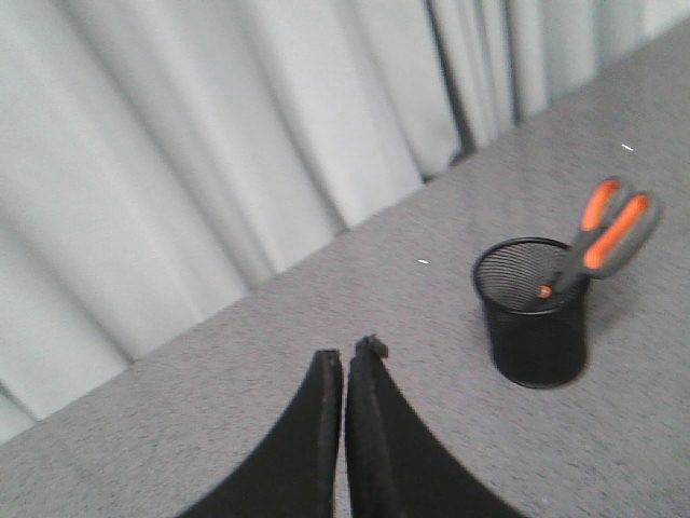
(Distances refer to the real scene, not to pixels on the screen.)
| pixel (384,111) to pixel (497,37) straight line | 0.21 meters |
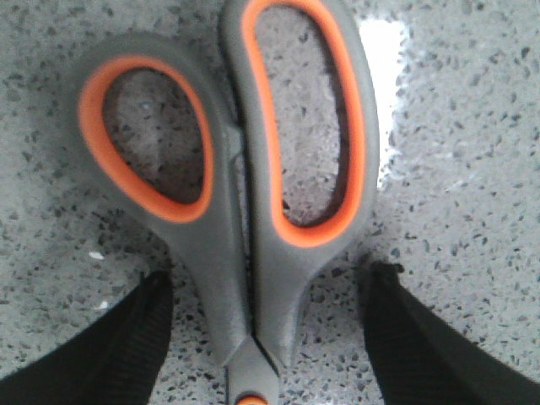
| pixel (281,270) to pixel (120,143) straight line | 0.06 meters |
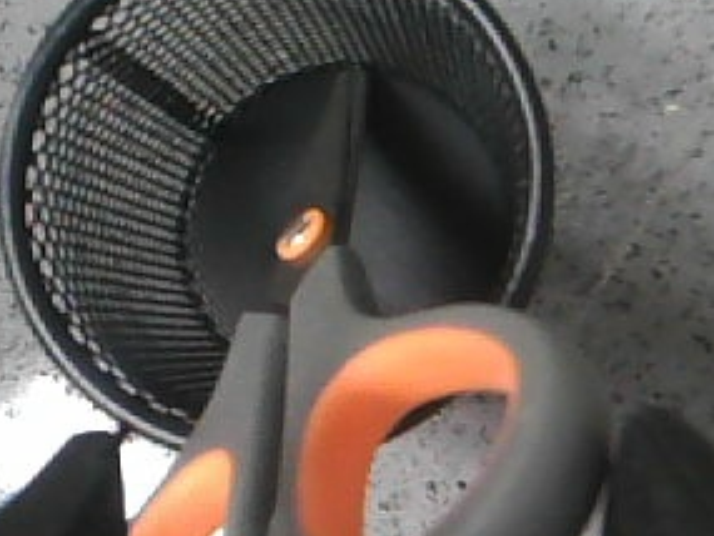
| pixel (367,53) to pixel (199,139) straight line | 0.04 meters |
